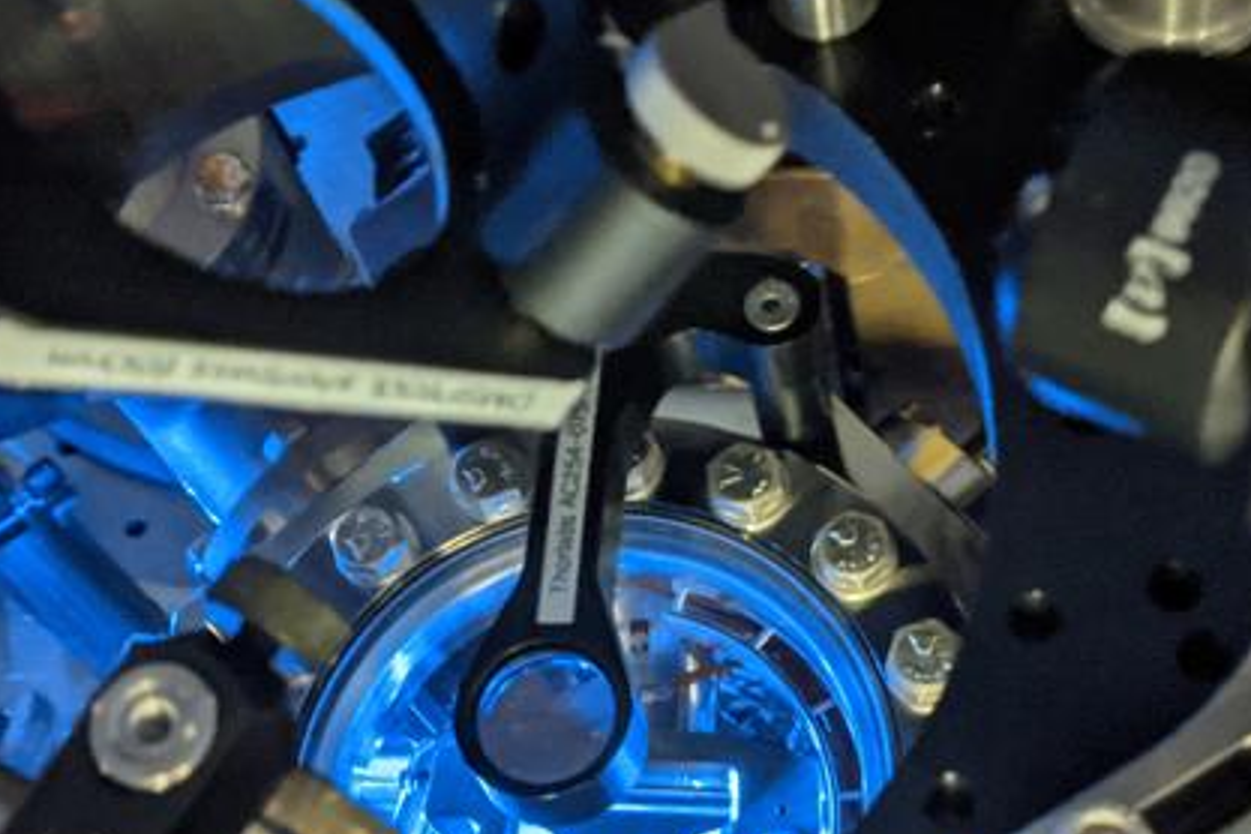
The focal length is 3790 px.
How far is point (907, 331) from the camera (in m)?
0.627
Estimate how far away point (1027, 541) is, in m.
0.508
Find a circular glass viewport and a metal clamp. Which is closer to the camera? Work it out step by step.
Circular glass viewport: pixel (700, 775), depth ~ 57.6 cm
Metal clamp: pixel (1216, 823), depth ~ 48.1 cm
Depths: 48.1 < 57.6
Closer: metal clamp
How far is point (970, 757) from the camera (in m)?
0.499
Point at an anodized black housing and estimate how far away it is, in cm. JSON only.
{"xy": [1180, 247], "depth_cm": 43.3}
